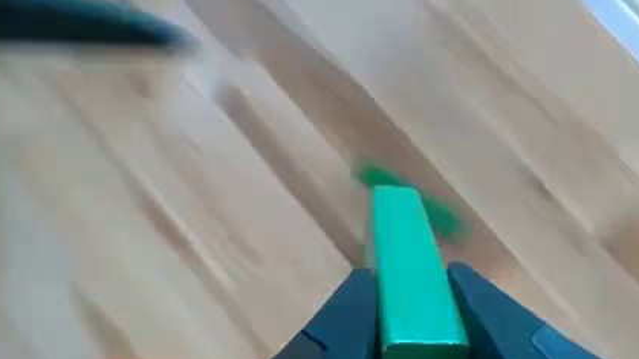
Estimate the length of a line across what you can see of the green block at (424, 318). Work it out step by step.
Physical size ≈ 1.3 cm
Endpoints: (380, 321), (459, 317)
Size in pixels = sqrt((459 - 380)^2 + (321 - 317)^2) = 79 px
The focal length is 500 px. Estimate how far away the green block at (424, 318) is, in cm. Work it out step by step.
Depth = focal length * physical size / size in pixels = 500 * 1.3 / 79 = 8.2 cm
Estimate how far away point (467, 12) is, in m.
0.324
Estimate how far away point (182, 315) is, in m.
0.382
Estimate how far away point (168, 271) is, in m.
0.384
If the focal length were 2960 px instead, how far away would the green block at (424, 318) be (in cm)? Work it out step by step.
Depth = focal length * physical size / size in pixels = 2960 * 1.3 / 79 = 48.7 cm
